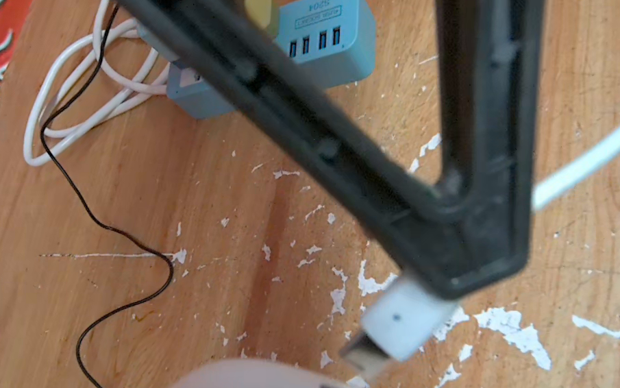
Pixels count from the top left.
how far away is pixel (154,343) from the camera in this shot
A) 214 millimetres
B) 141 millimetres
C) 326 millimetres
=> C)
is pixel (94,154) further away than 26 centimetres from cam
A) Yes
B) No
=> A)
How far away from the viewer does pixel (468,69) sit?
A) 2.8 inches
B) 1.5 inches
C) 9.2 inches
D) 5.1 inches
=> A)
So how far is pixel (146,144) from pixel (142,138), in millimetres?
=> 9 millimetres
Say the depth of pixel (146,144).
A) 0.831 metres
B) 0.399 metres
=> B)
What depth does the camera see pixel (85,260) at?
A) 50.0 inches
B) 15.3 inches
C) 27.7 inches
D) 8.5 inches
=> B)
